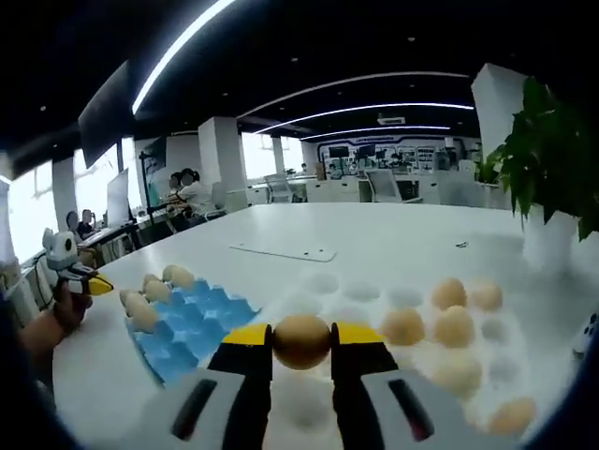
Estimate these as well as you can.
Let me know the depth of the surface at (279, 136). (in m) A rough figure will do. Its depth is about 5.63 m.
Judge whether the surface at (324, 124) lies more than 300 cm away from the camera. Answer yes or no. yes
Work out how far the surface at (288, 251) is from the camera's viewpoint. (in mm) The surface at (288, 251) sits about 443 mm away.
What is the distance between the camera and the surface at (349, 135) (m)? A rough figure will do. Its depth is about 5.36 m.
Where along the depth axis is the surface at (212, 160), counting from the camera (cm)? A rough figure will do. Depth: 389 cm.
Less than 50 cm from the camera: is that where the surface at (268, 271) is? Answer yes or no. yes
